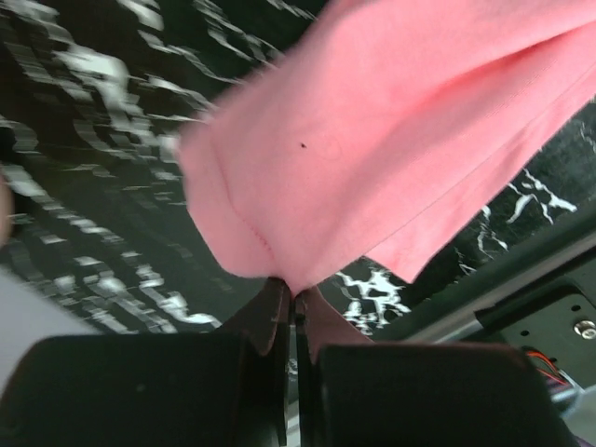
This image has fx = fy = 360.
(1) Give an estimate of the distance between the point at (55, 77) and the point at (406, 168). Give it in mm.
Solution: Approximately 239 mm
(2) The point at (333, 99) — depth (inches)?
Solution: Approximately 8 in
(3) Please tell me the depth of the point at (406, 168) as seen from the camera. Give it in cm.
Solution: Approximately 17 cm
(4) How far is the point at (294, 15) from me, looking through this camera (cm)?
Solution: Approximately 21 cm
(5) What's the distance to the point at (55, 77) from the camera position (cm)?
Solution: Approximately 24 cm
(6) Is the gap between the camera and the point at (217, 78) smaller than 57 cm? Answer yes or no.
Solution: Yes
